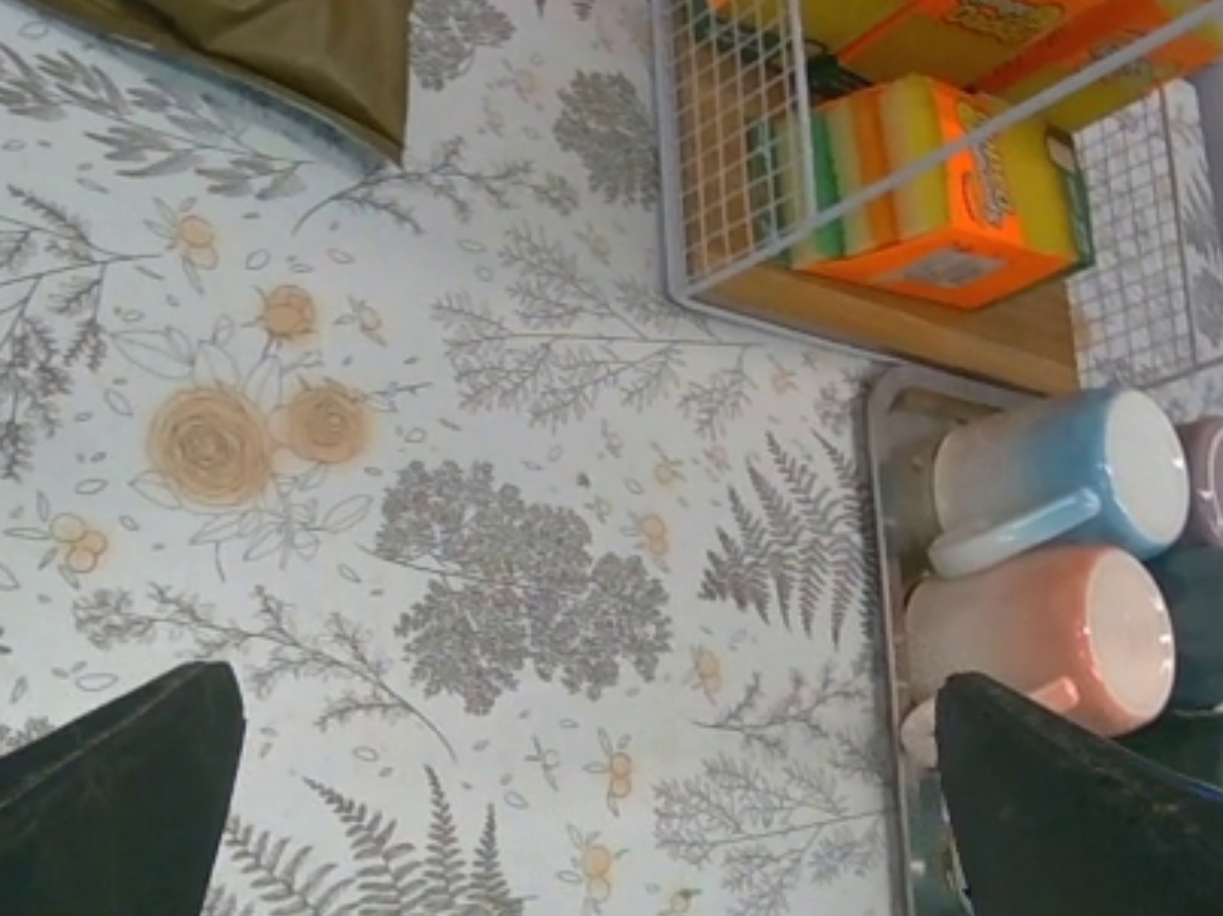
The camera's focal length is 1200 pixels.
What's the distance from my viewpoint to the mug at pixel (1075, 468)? 528mm.
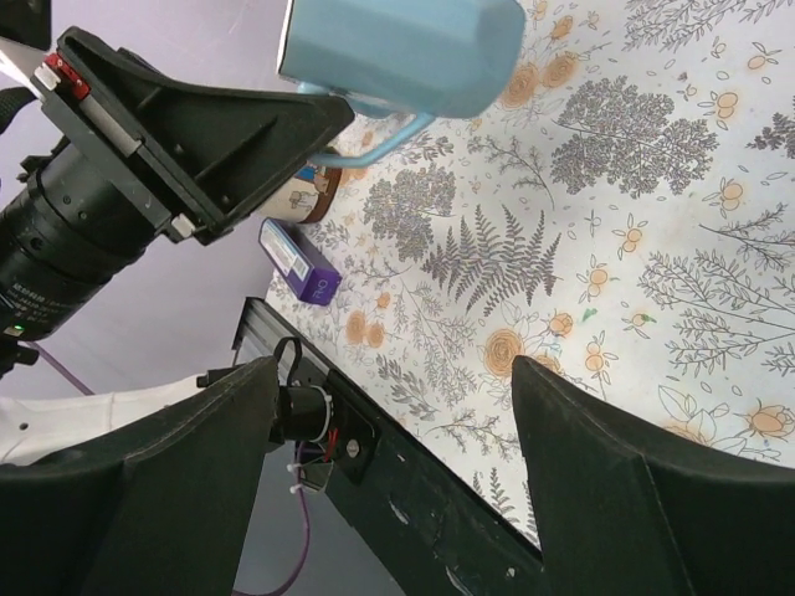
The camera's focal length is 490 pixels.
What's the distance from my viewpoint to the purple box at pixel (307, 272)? 592mm.
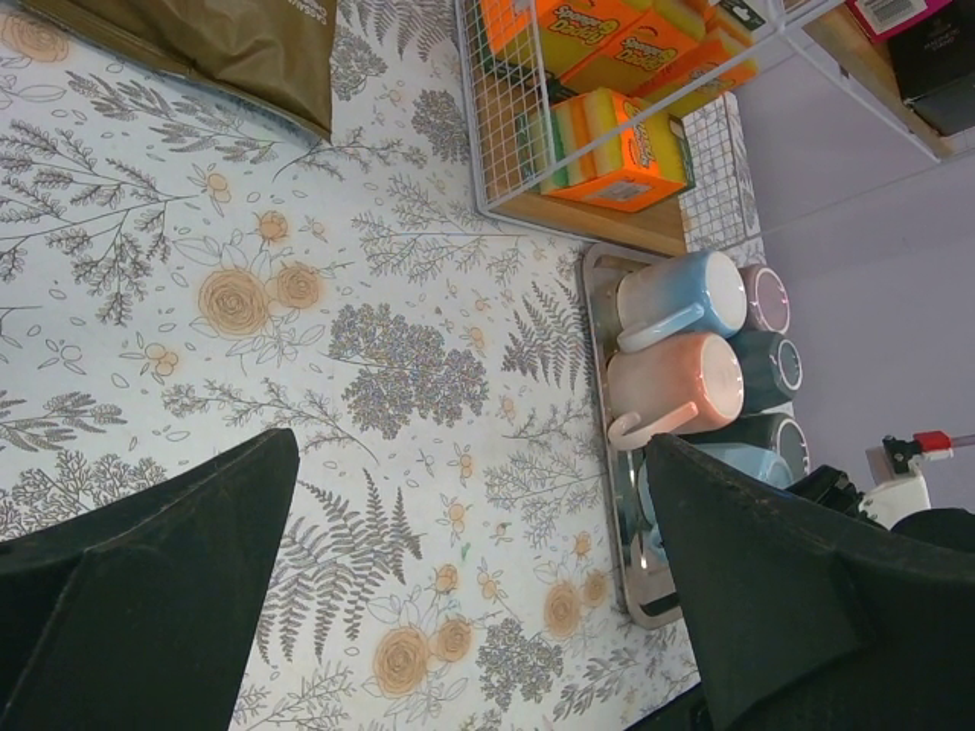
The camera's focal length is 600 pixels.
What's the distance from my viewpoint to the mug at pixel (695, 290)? 511mm.
